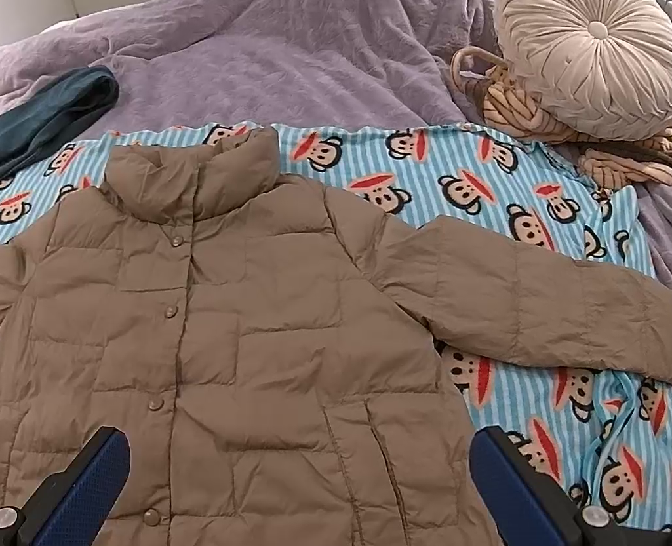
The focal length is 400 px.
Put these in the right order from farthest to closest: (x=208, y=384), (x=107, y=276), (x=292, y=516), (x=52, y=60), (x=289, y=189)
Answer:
(x=52, y=60) → (x=289, y=189) → (x=107, y=276) → (x=208, y=384) → (x=292, y=516)

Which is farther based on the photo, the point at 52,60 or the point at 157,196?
the point at 52,60

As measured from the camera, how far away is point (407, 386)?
1.163 ft

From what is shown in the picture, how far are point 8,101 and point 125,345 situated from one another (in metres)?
0.847

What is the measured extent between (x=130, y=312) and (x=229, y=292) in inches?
4.33

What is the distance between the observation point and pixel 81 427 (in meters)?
0.298

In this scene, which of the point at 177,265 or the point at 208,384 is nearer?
the point at 208,384

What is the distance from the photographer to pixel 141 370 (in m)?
0.345

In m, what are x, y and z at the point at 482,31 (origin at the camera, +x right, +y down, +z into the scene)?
(0.325, -0.529, 0.726)

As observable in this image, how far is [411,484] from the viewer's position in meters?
0.300

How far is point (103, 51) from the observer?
0.753 meters

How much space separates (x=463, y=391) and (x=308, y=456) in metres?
0.174

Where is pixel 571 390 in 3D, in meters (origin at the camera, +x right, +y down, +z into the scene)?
(0.271, 0.124, 0.390)

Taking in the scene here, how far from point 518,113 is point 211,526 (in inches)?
27.82

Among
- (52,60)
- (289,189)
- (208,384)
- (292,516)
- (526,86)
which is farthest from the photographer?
(52,60)

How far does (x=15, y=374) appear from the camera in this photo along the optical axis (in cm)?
32.2

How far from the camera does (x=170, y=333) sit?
375 mm

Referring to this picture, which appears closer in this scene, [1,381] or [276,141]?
[1,381]

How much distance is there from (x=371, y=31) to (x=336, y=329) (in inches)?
25.66

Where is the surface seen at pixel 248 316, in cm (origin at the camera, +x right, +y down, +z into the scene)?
(-8.7, 4.2, 39.3)

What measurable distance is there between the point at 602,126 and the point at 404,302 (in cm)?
47.5

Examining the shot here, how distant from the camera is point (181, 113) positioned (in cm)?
63.2

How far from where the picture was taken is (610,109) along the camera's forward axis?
19.32 inches
